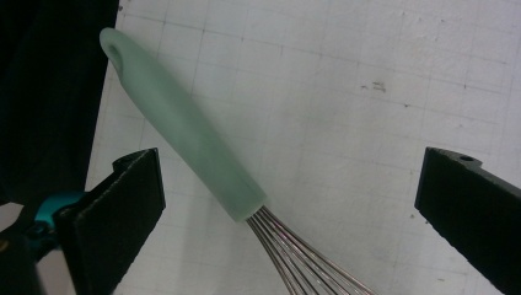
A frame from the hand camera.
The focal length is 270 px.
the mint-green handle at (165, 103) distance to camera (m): 0.144
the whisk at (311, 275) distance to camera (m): 0.159
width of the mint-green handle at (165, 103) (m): 0.024
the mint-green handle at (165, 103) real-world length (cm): 12.6
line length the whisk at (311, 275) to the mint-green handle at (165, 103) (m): 0.130
